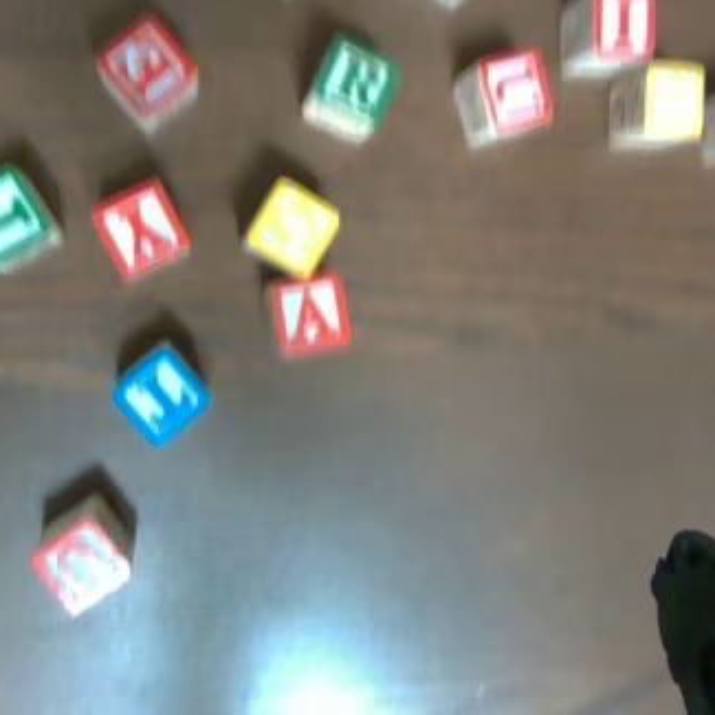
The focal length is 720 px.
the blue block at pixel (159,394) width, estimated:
31 millimeters
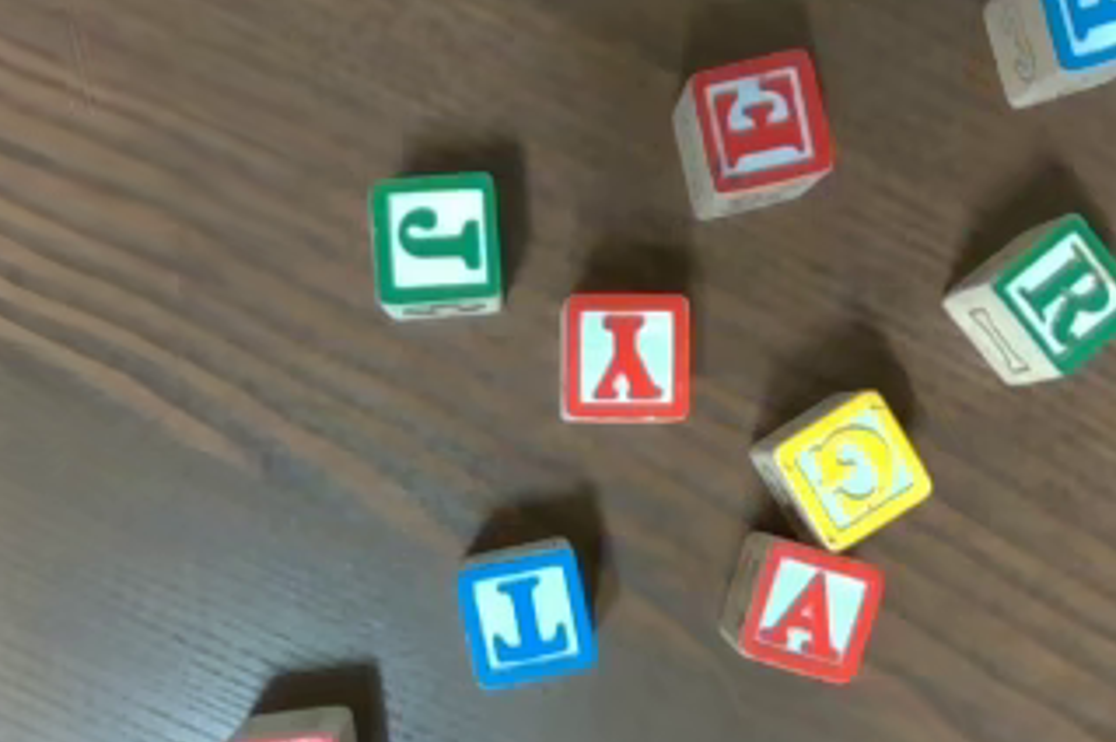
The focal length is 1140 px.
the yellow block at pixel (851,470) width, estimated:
31 millimeters
